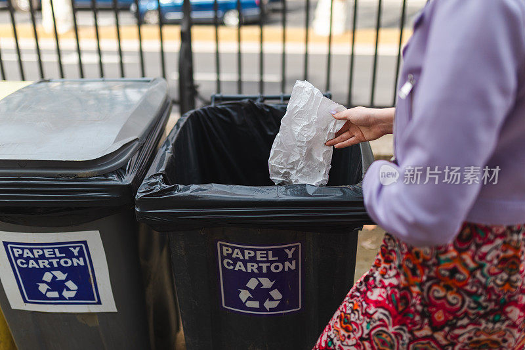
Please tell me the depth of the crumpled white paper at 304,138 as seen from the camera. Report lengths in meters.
The crumpled white paper at 304,138 has a depth from the camera of 2.00m.
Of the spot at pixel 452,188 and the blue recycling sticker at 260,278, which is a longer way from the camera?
Depth comparison of the spot at pixel 452,188 and the blue recycling sticker at 260,278: the farther is the blue recycling sticker at 260,278.
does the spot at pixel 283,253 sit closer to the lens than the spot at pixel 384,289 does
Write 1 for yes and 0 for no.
0
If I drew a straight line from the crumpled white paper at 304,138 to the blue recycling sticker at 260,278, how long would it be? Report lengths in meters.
The actual distance between the crumpled white paper at 304,138 and the blue recycling sticker at 260,278 is close to 0.38m.
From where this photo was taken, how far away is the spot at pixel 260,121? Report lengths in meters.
From the lens, the spot at pixel 260,121 is about 2.31m away.
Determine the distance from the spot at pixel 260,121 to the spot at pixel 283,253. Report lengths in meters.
The distance from the spot at pixel 260,121 to the spot at pixel 283,253 is 0.56m.
